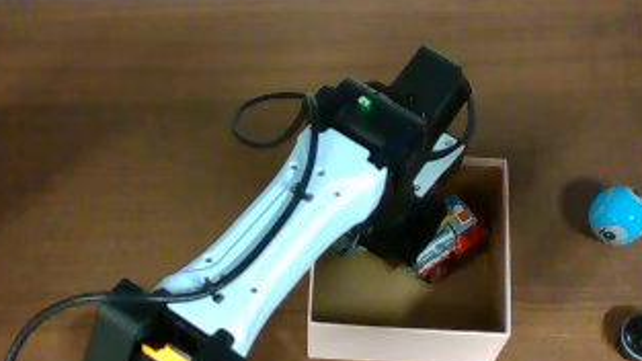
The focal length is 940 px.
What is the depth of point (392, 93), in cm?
71.0
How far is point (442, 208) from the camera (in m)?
0.810
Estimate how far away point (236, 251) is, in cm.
57.1
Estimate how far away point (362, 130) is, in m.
0.633
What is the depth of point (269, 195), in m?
0.598
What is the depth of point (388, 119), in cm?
64.0
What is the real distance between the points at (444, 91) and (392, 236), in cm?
14.8
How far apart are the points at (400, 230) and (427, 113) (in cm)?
13.4
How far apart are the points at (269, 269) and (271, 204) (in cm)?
4.9
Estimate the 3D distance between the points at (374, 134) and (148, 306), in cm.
19.9
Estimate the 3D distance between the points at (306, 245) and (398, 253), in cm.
23.2
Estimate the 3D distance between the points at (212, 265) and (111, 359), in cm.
8.1
